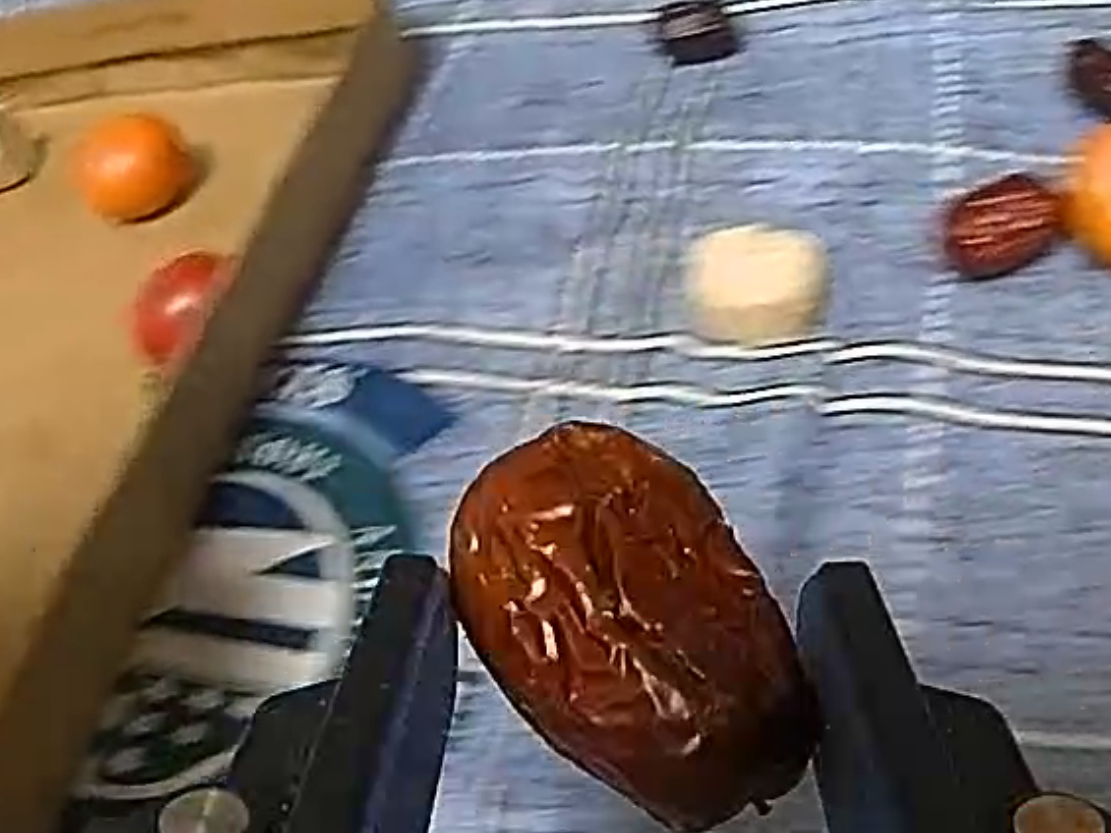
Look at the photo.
The horizontal direction the tomato seen at (179, 291) must move in the image to reach the wrinkled red date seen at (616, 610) is right.
The way the wrinkled red date must go, vertically in the frame, to land at the tomato seen at (179, 291) is up.
the depth move for the tomato seen at (179, 291) to reach the wrinkled red date, relative to the camera, is closer
